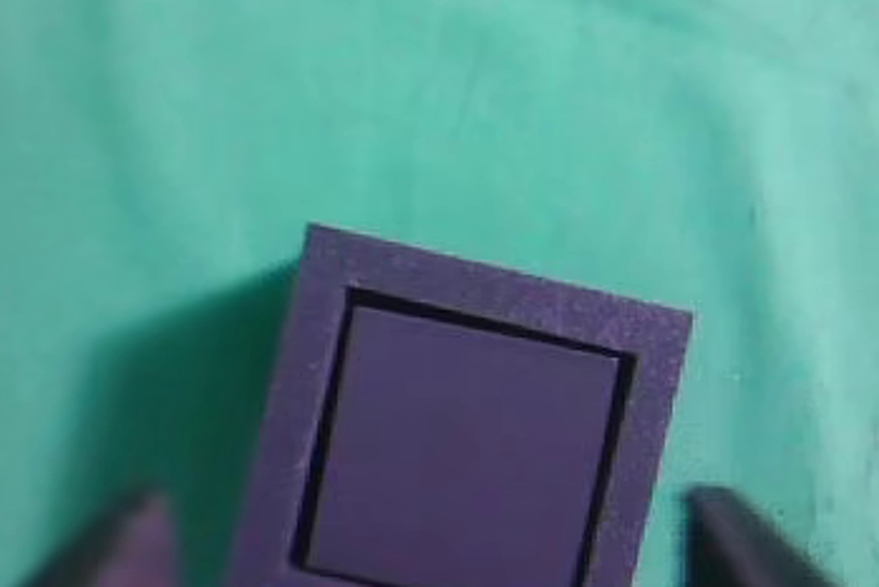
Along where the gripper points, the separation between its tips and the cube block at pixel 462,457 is 10 centimeters.
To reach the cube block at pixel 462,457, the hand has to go right.
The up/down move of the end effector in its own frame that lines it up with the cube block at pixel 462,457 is 7 centimeters down.
